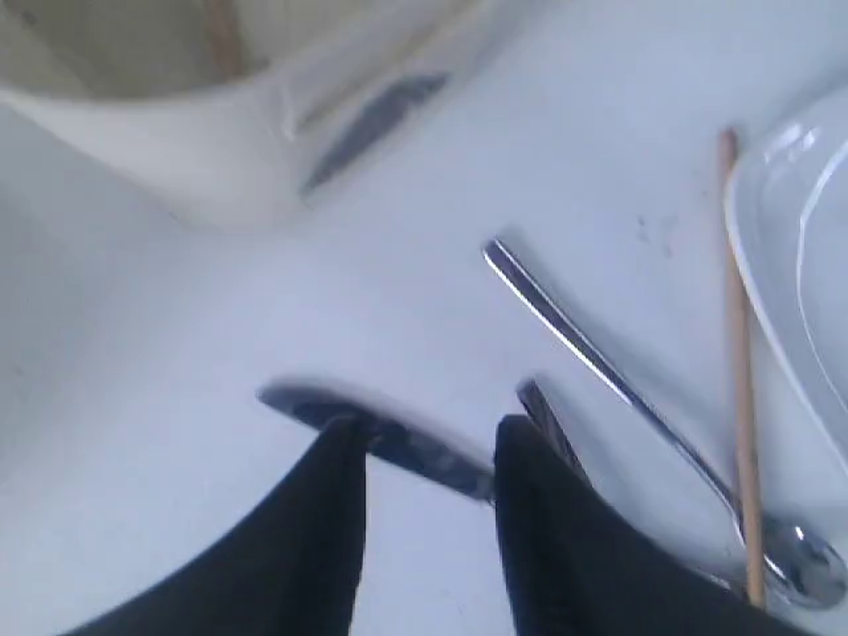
Q1. To bring the knife seen at (411, 447) to the spoon seen at (808, 573), should the robot move it toward the left or the right side of the image?
A: right
B: left
A1. A

Q2. Choose up or down. In the frame, which way is the knife seen at (411, 447) from the spoon seen at (808, 573)?
A: down
B: up
A2. B

Q3. In this photo, with respect to the knife seen at (411, 447), does the wooden chopstick seen at (729, 145) appear left or right?
A: left
B: right
A3. B

